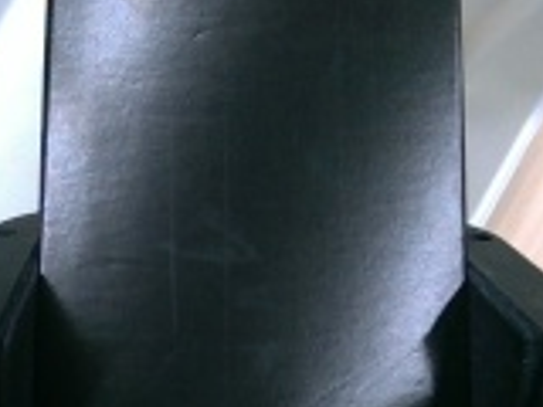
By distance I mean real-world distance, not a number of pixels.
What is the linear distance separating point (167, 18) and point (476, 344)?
0.06m

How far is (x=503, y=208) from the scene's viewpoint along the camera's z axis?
0.847ft

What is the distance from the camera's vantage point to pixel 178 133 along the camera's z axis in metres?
0.09

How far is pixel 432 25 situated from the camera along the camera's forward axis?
0.325 ft

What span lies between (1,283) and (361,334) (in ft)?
0.14

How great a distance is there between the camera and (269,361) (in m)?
0.09

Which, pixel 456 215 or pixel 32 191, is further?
pixel 32 191

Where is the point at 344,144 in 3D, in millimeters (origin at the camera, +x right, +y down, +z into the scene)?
(9, -7, 95)

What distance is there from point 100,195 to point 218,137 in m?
0.02

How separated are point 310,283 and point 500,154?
0.16m

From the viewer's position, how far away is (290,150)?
9.4cm

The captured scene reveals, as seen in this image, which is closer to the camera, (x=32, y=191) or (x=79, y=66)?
(x=79, y=66)

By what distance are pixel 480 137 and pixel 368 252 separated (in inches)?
6.56

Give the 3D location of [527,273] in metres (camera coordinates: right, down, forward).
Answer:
(0.031, 0.009, 0.094)

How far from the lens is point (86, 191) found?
9.0 centimetres

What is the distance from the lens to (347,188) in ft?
0.31

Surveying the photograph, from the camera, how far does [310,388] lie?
0.290ft

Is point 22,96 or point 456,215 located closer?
point 456,215

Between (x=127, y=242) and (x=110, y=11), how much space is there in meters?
0.03

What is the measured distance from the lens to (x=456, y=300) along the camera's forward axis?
3.66 inches

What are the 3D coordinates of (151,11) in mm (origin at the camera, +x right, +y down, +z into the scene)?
(-16, -24, 95)
